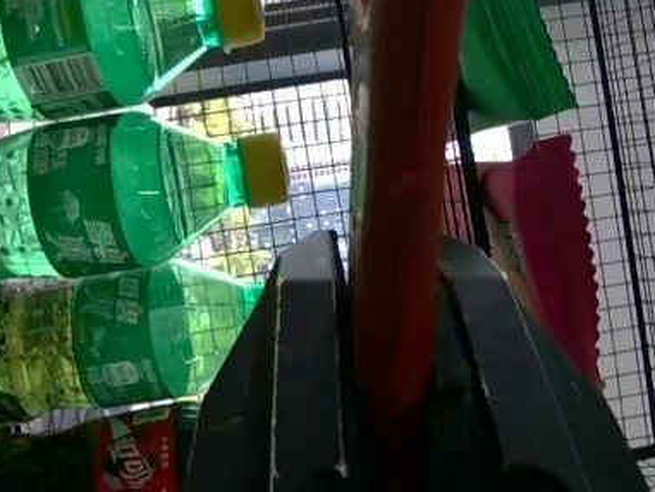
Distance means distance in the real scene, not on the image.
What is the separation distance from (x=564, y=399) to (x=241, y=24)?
0.224m

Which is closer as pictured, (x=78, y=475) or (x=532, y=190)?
(x=532, y=190)

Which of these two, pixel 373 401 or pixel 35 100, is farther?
pixel 35 100

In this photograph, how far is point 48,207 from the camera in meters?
0.238

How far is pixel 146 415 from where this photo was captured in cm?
28.4

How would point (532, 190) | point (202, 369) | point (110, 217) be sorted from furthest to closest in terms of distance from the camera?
point (202, 369) > point (110, 217) > point (532, 190)

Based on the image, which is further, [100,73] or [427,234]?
[100,73]

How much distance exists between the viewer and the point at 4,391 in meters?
0.280

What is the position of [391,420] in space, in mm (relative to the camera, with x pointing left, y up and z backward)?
(-6, -17, -67)

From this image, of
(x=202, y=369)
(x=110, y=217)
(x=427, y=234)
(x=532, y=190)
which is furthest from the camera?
(x=202, y=369)

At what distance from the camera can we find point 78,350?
273 millimetres

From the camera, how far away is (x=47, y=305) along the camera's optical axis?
0.922ft

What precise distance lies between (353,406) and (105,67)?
21.3 cm

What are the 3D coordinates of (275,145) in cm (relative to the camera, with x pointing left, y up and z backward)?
(2.0, 4.0, -26.4)

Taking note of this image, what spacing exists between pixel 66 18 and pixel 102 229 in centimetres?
7.7

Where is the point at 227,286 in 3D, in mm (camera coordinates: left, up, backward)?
(44, -17, -297)

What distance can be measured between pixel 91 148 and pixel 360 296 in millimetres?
202

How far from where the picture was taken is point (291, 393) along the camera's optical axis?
63mm

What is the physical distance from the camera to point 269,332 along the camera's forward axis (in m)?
0.073

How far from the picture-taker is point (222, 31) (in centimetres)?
25.9

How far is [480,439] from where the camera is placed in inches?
2.50
